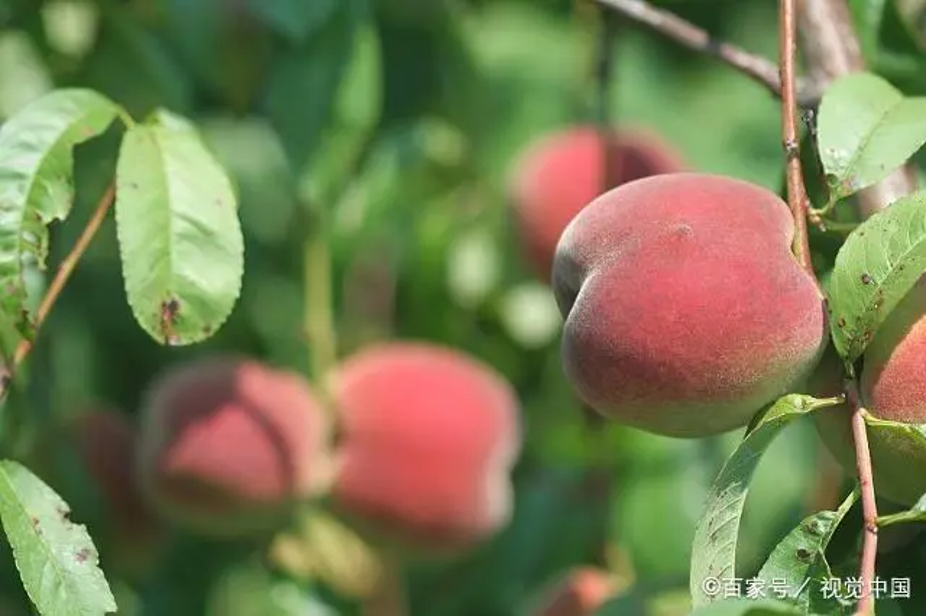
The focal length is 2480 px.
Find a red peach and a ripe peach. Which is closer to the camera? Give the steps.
Red peach: at (424, 446), depth ≈ 88.3 cm
Ripe peach: at (686, 304), depth ≈ 59.5 cm
Comparison: 59.5 < 88.3
Answer: ripe peach
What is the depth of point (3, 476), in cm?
62.1
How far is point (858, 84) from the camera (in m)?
0.640
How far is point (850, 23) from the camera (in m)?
0.719
